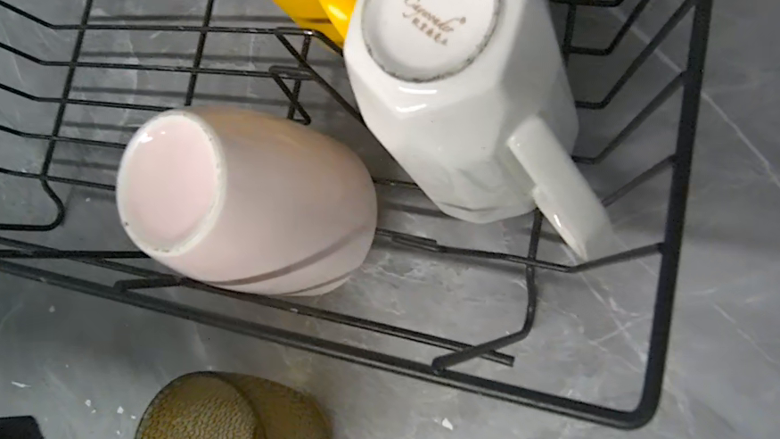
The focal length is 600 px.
A grasp on the cream mug near column 246, row 197 requires a jaw opening of about 69 mm.
The longest side of the cream mug near column 246, row 197 is approximately 120 mm.
From the viewpoint of this photo, the cream mug near column 246, row 197 is 228 mm away.
